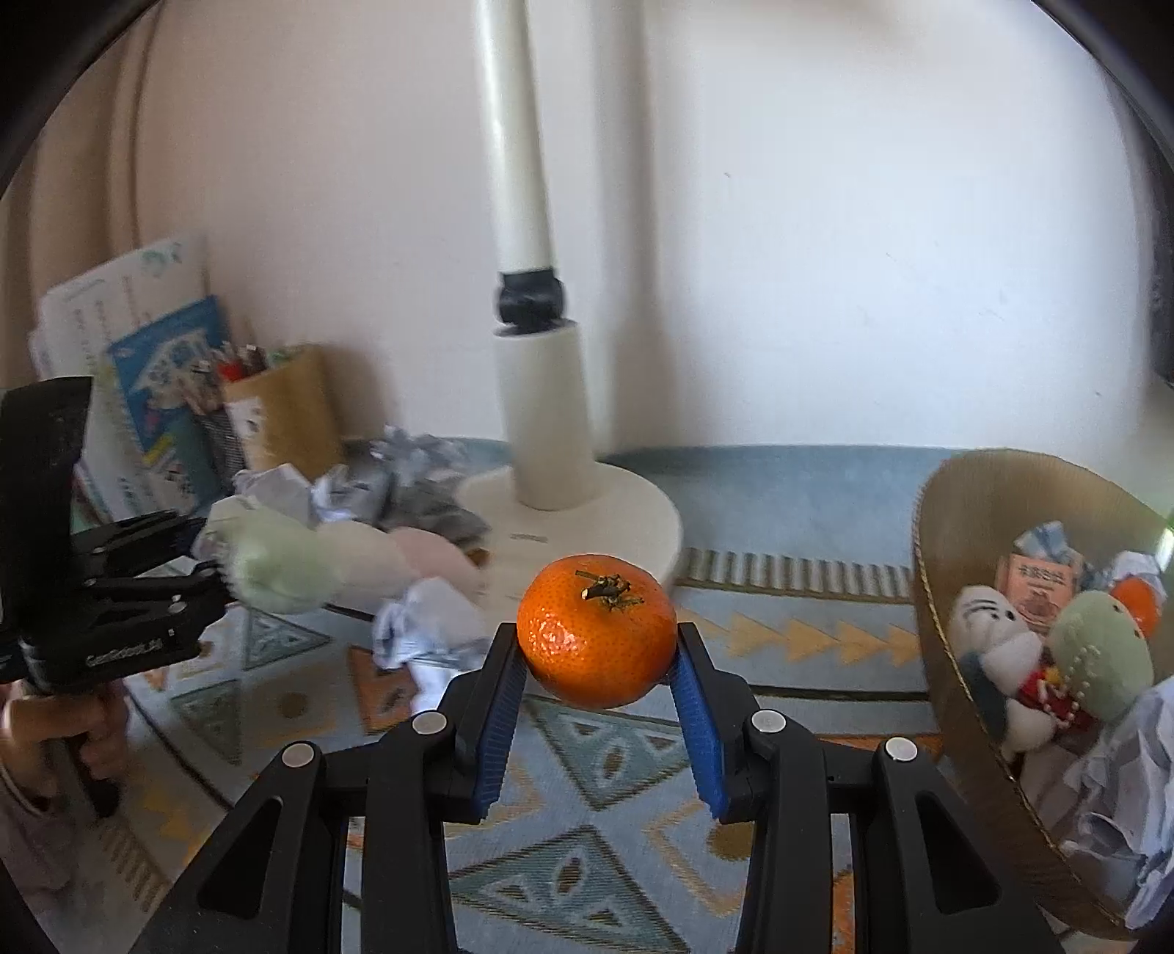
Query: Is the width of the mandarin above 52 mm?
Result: No
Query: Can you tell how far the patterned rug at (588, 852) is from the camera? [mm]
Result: 121 mm
